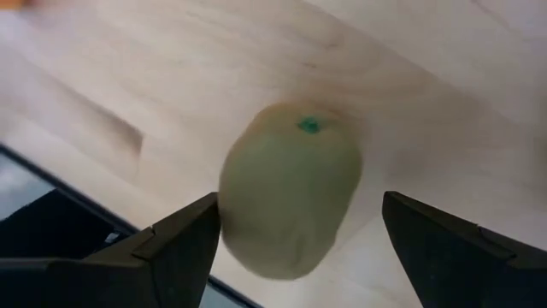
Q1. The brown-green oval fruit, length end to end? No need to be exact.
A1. approximately 67 mm

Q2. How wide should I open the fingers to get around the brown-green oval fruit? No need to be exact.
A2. approximately 44 mm

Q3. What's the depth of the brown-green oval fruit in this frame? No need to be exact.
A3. approximately 82 mm

